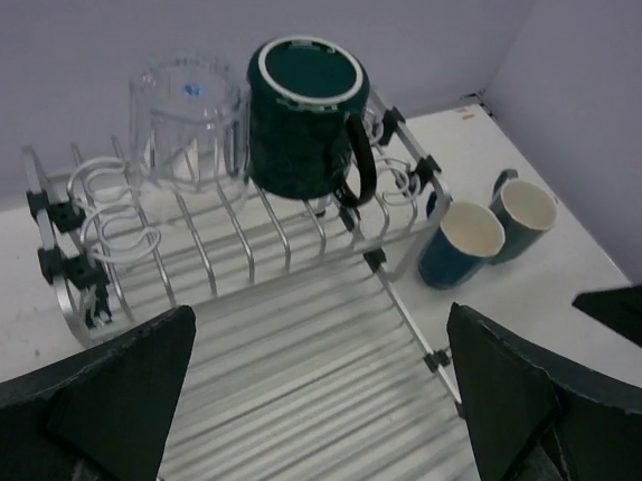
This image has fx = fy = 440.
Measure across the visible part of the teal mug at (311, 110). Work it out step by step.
Actual span ≈ 11.2 cm
Edge pixels: (311, 38), (311, 199)
Apparent span = 199 − 38 = 161 px
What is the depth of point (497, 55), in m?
0.812
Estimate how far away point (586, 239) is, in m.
0.718
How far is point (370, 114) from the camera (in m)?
0.398
